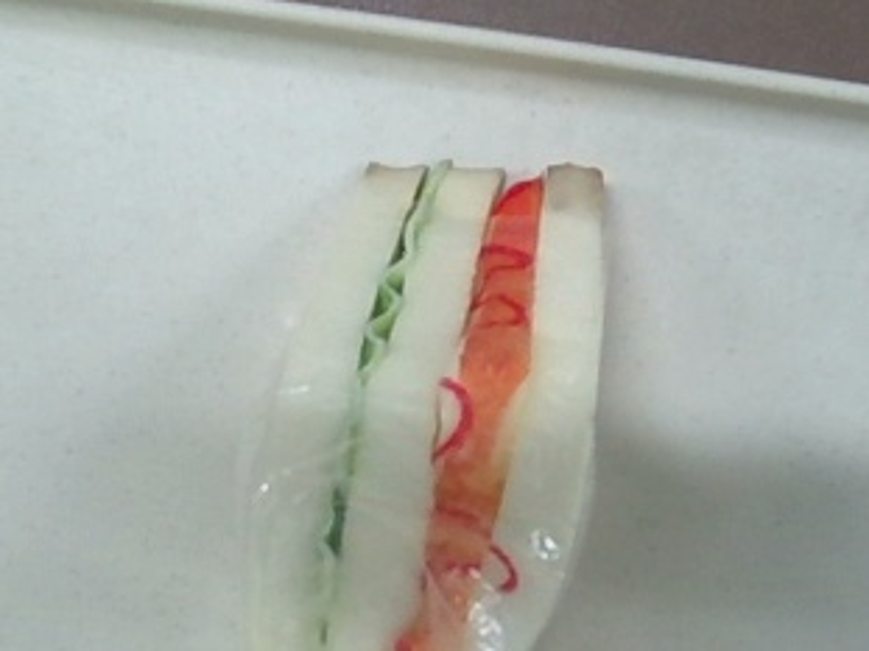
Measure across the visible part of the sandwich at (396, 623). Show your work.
Real size ≈ 3.9 cm
Endpoints: (251, 614), (543, 633)
Size in pixels = sqrt((543 - 251)^2 + (633 - 614)^2) = 293 px
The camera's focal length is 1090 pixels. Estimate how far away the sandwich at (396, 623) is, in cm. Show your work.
Distance = focal length * real size / size in pixels = 1090 * 3.9 / 293 = 14.5 cm
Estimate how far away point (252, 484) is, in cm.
15.6
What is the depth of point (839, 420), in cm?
21.5
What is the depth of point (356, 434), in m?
0.16
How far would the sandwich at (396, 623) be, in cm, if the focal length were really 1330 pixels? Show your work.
Distance = focal length * real size / size in pixels = 1330 * 3.9 / 293 = 17.7 cm
